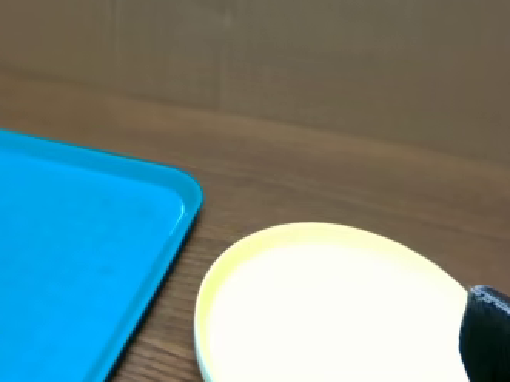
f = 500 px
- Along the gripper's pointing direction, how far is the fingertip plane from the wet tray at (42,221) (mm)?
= 270
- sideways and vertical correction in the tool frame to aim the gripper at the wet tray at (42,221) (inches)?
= 5.9 left / 6.6 down
